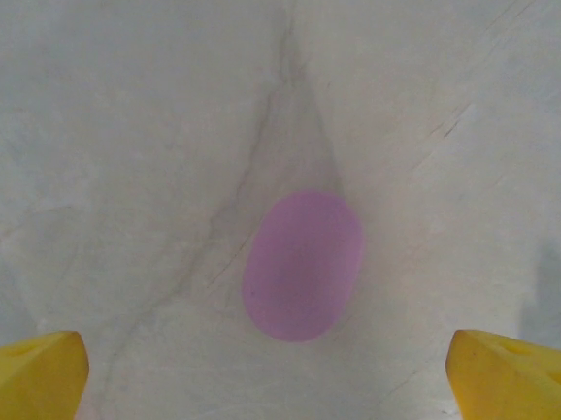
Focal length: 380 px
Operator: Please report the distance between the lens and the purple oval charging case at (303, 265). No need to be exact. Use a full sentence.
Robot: The purple oval charging case at (303, 265) has a depth from the camera of 14 cm.
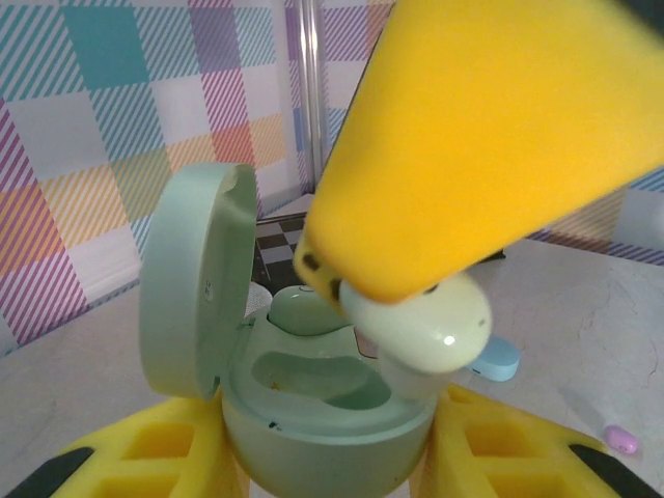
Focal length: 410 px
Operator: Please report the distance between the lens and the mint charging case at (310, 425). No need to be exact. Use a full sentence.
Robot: The mint charging case at (310, 425) has a depth from the camera of 6 cm.
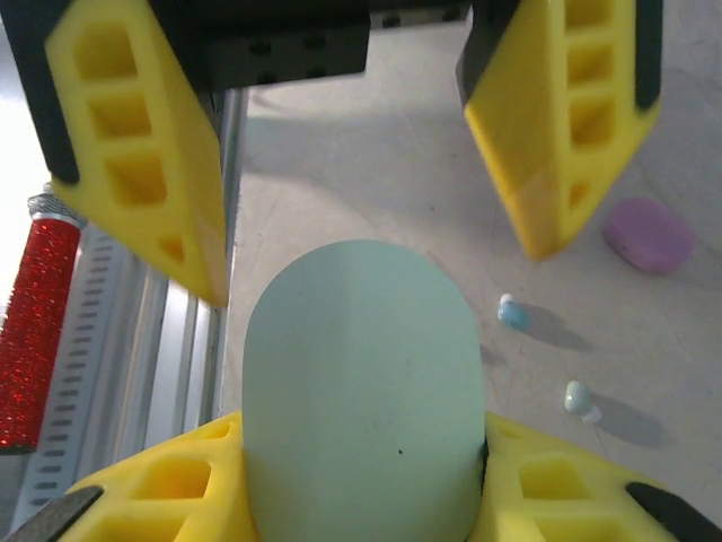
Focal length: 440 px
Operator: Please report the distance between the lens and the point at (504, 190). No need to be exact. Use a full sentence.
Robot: The point at (504, 190) has a depth from the camera of 12 cm.
